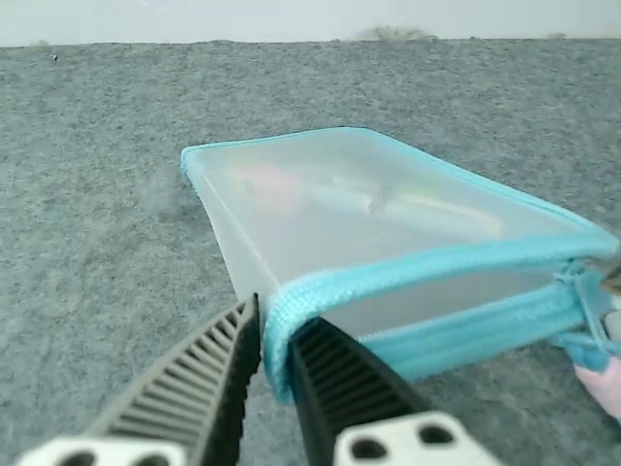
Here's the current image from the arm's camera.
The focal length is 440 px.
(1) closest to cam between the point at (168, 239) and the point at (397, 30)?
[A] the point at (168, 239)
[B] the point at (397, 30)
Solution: [A]
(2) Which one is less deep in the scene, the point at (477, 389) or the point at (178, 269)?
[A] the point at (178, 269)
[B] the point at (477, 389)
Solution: [B]
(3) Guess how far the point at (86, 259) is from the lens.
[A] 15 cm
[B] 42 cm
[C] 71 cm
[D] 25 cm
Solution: [D]
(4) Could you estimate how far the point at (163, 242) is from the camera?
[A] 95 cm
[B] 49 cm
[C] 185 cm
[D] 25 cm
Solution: [D]
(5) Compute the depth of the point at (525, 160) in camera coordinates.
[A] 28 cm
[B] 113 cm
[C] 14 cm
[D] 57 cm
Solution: [A]
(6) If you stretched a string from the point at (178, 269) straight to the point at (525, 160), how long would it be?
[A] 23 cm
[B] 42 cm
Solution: [A]
